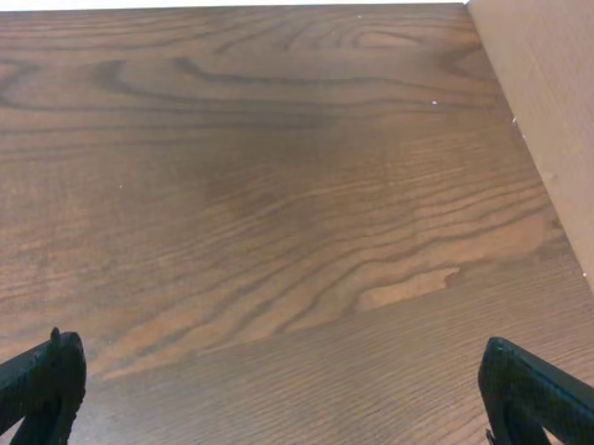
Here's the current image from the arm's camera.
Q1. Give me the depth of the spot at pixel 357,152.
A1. 428 mm

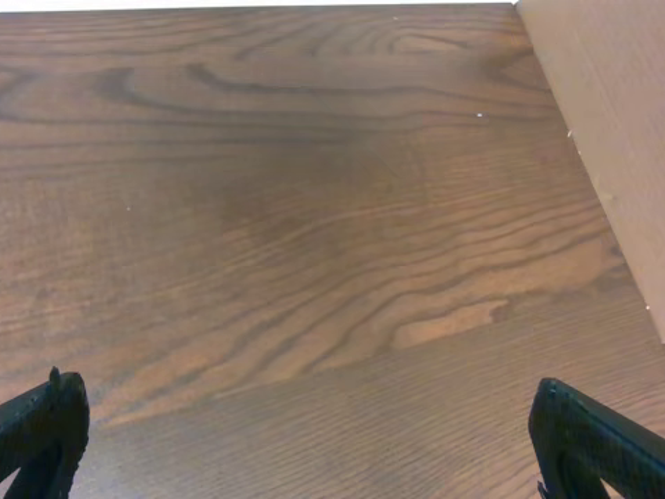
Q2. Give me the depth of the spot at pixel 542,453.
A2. 94 mm

